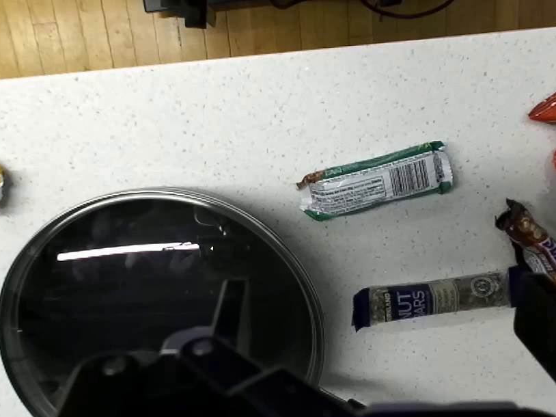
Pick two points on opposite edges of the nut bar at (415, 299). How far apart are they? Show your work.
Real size ≈ 14.7 cm
Edges: (353, 310), (509, 285)
Apparent size = √((509 − 353)² + (310 − 285)²) = 158 px
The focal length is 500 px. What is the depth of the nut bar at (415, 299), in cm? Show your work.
Distance = focal length × real size ÷ apparent size = 500 × 14.7 ÷ 158 = 46.5 cm
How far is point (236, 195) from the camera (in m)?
0.453
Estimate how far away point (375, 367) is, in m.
0.511
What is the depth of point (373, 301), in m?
0.468
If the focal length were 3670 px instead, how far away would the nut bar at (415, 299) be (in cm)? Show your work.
Distance = focal length × real size ÷ apparent size = 3670 × 14.7 ÷ 158 = 341.4 cm
